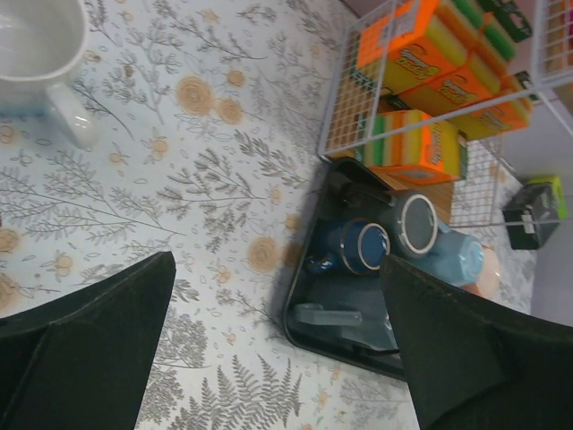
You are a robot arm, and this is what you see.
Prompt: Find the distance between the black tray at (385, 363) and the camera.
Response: 0.497 m

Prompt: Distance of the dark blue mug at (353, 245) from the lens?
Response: 0.370 m

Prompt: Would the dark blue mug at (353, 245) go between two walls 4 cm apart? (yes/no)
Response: No

